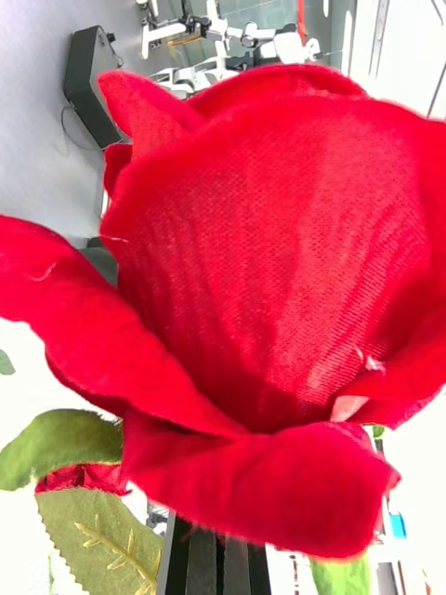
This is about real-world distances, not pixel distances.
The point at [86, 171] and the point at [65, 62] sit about 2.1 feet from each other.
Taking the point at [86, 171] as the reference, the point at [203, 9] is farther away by 3.1 feet.
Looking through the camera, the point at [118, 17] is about 9.8 feet away.
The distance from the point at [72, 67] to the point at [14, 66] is 1.7 feet.
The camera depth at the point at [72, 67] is 7.0 feet.
